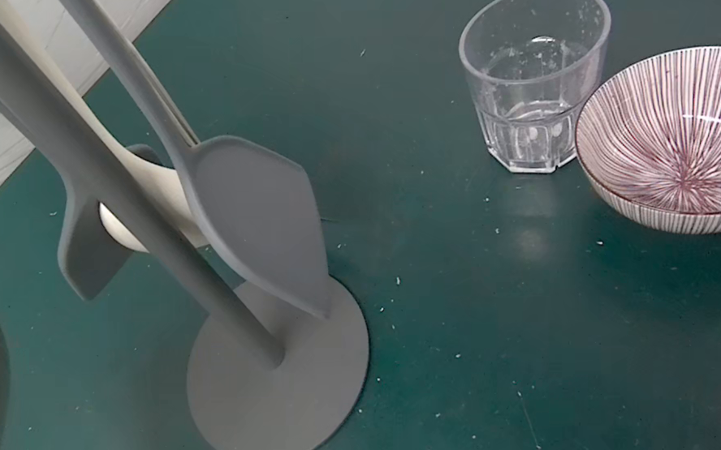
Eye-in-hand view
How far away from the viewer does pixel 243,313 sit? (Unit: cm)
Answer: Approximately 33.9 cm.
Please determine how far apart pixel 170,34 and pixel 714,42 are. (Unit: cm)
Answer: Approximately 57.1 cm.
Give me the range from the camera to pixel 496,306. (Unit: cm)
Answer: Approximately 37.3 cm.
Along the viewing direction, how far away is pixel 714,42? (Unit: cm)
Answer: Approximately 45.1 cm.
